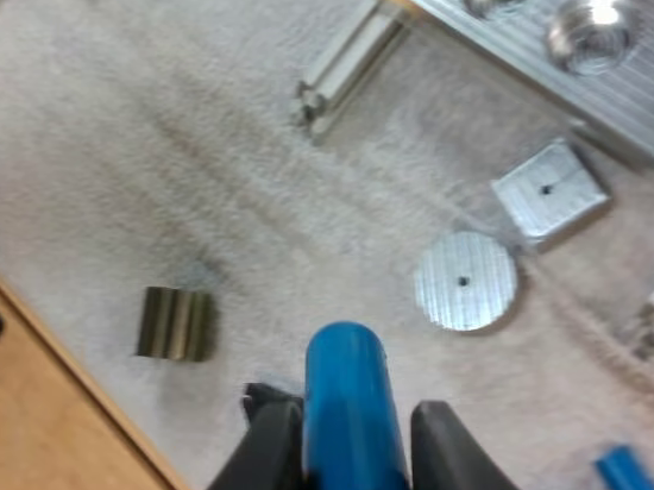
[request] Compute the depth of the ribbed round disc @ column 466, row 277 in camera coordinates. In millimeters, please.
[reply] About 356 mm
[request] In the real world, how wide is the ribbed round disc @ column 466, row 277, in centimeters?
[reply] About 4.9 cm
